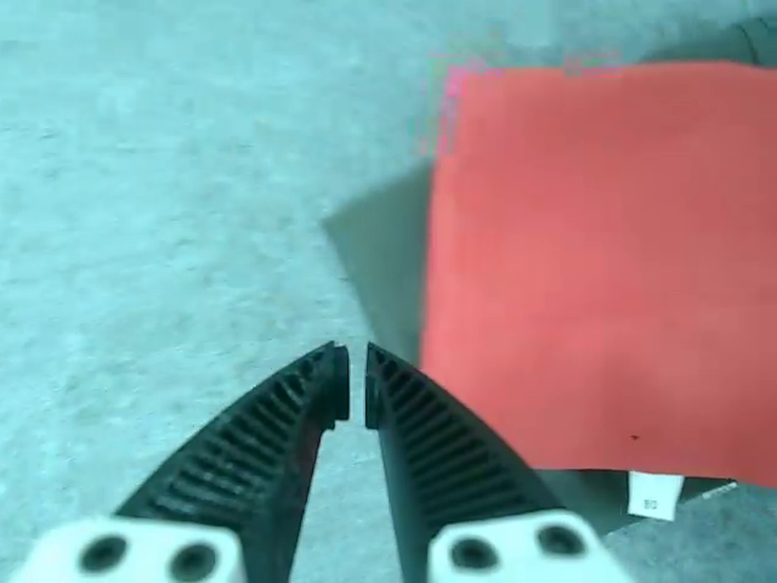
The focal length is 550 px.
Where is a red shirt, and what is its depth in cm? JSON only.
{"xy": [595, 269], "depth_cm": 18.3}
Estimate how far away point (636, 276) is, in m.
0.180
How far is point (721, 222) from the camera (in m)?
0.177
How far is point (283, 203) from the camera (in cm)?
23.8
